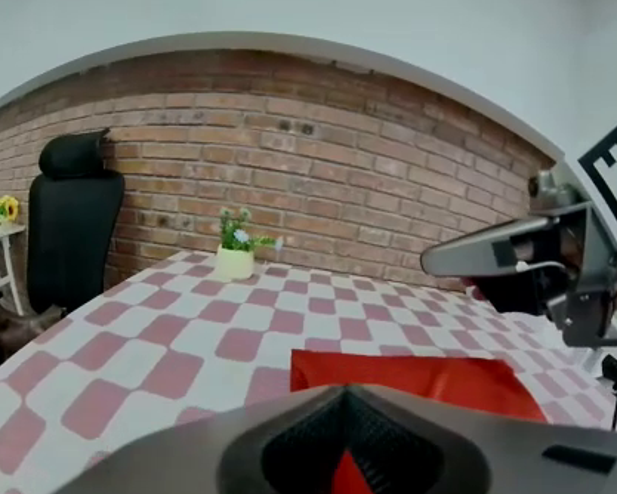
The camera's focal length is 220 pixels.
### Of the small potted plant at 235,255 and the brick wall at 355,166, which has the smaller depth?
Looks like the small potted plant.

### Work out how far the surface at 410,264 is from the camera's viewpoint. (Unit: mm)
I'd say 751 mm.

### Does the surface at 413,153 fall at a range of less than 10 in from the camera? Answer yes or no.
No

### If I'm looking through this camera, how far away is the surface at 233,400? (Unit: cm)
About 22.9 cm from the camera.

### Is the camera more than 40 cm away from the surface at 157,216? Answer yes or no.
Yes

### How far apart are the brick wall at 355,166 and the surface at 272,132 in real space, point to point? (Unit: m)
That's roughly 0.279 m.

